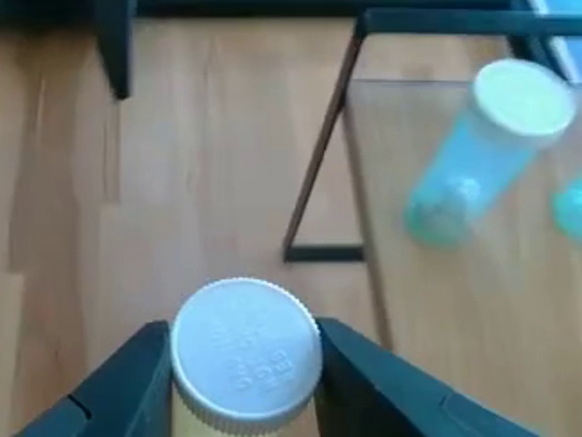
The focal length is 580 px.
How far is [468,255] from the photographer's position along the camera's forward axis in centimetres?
21.4

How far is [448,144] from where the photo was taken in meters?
0.186

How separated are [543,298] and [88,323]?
23.1cm

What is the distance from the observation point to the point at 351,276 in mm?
369

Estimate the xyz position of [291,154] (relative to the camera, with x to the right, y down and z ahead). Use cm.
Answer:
(-0.2, -4.4, 40.9)

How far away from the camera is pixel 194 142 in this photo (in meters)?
0.401

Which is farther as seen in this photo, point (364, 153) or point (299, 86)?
point (299, 86)

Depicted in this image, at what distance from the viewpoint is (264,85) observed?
43.8cm

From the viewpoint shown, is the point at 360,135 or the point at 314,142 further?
the point at 314,142

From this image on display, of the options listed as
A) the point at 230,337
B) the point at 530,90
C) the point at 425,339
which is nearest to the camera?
the point at 230,337

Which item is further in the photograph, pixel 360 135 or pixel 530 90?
pixel 360 135

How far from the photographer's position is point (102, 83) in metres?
0.414

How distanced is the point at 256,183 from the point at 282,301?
0.959ft

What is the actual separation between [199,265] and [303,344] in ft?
0.856

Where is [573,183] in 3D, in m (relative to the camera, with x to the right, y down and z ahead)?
(0.098, -0.012, 0.226)

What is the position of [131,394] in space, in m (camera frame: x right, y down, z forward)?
(-0.020, 0.022, 0.071)

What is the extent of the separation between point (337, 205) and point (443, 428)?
0.328m

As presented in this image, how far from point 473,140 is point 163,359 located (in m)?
0.120

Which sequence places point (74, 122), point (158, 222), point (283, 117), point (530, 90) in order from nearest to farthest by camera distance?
1. point (530, 90)
2. point (158, 222)
3. point (74, 122)
4. point (283, 117)

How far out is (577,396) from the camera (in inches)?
7.71

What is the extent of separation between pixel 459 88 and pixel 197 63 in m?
0.240

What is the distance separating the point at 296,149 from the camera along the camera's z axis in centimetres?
41.2

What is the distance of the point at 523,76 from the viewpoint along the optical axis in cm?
17.2
